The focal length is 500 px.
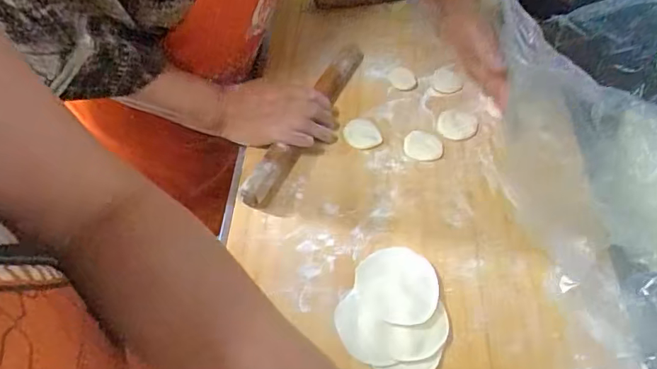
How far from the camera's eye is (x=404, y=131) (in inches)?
24.16

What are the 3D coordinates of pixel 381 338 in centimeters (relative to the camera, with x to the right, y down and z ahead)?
(4.8, 14.0, 45.0)

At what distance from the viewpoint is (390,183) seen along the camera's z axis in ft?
1.86

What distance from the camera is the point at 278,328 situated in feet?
0.91

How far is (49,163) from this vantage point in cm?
24.1

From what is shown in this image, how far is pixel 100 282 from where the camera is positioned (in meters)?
0.25

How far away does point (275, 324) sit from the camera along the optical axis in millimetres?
278

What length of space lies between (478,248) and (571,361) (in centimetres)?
13.5

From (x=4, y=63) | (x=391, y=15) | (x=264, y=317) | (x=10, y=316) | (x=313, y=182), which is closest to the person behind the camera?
(x=10, y=316)

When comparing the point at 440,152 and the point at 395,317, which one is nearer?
the point at 395,317

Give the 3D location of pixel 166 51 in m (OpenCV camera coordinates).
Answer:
(-0.168, -0.139, 0.515)

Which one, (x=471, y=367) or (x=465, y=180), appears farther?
(x=465, y=180)

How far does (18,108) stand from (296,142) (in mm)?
346

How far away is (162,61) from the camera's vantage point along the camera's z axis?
20.35 inches

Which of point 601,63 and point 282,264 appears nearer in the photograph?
point 282,264

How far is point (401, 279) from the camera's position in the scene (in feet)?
1.60

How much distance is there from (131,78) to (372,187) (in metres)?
0.28

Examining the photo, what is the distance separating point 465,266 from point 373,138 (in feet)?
0.61

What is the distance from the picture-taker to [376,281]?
0.48 m

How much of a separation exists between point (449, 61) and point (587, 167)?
0.770 feet

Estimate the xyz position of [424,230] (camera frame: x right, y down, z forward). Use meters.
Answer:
(0.104, 0.050, 0.537)

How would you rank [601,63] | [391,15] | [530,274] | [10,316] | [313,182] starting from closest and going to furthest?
[10,316], [530,274], [313,182], [601,63], [391,15]

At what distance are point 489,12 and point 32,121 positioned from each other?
1.885 feet
